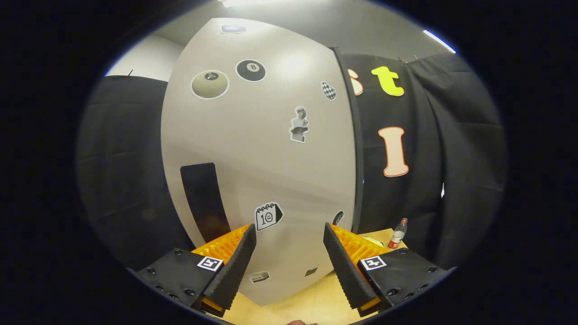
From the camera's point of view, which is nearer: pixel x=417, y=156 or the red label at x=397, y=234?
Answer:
the red label at x=397, y=234
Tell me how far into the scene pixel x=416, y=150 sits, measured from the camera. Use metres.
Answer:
roughly 0.613 metres
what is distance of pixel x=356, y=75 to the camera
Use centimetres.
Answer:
roughly 62.7 centimetres
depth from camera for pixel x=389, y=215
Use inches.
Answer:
roughly 27.1 inches
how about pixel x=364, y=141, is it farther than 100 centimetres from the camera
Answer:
nope
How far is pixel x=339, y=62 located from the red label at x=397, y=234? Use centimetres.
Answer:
roughly 75.6 centimetres
